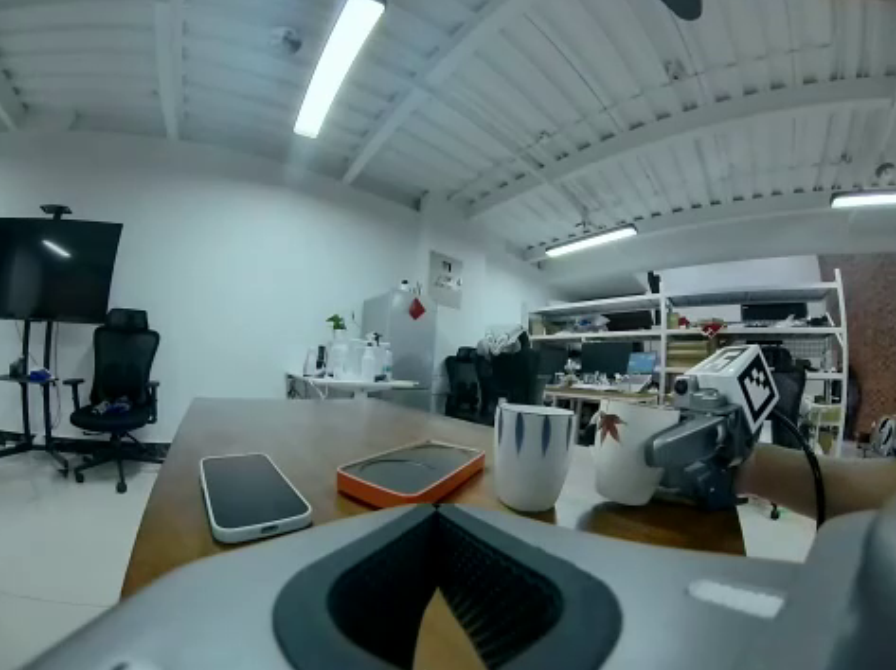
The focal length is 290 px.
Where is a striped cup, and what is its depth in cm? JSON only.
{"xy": [535, 457], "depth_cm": 24.4}
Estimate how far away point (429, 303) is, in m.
2.650
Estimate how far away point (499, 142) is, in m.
2.023
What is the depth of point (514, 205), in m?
3.181
